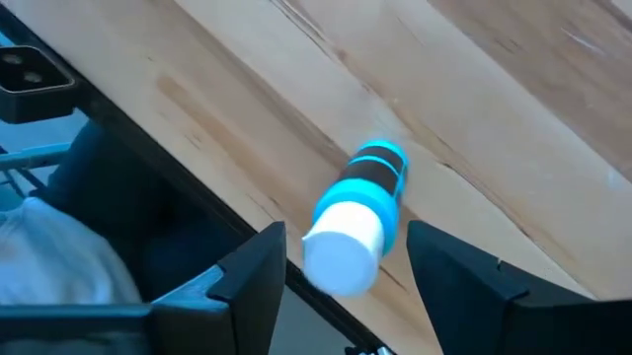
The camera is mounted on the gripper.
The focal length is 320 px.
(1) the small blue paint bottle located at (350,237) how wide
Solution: 1.3 in.
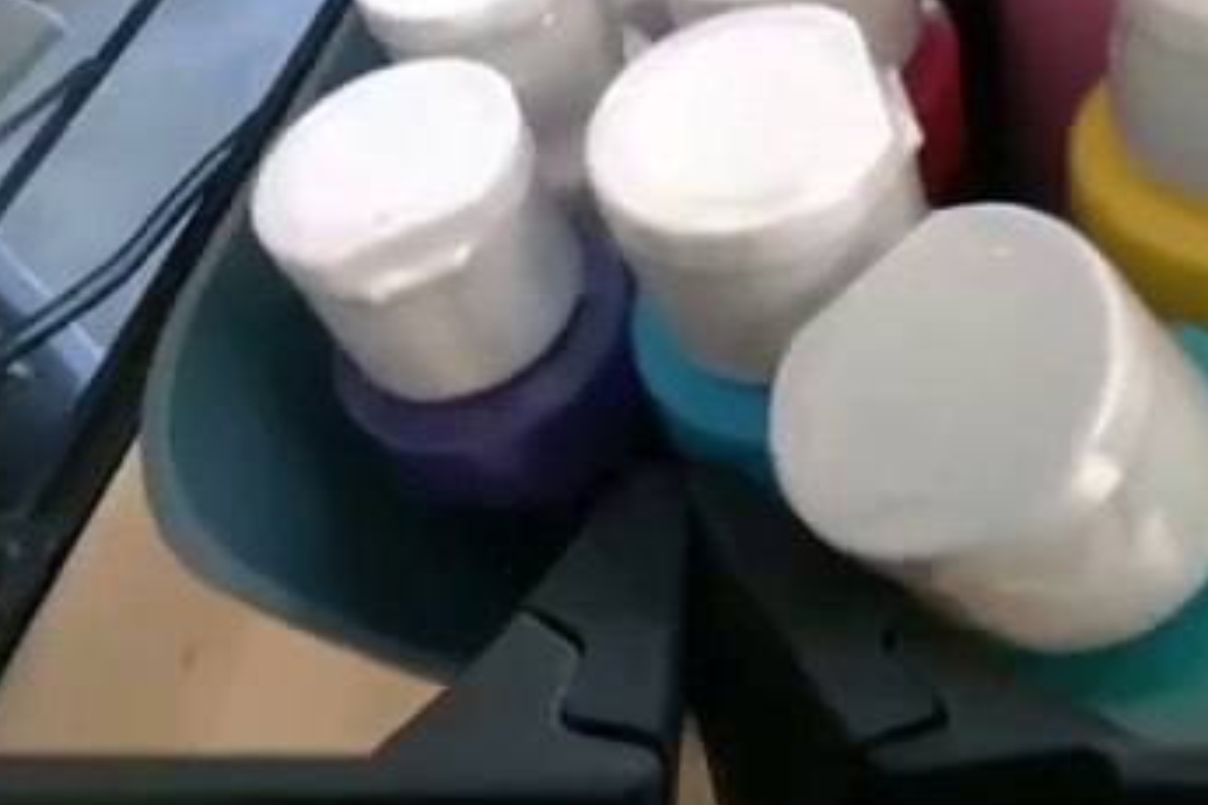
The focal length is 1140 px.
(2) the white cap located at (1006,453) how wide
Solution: 1.2 in.
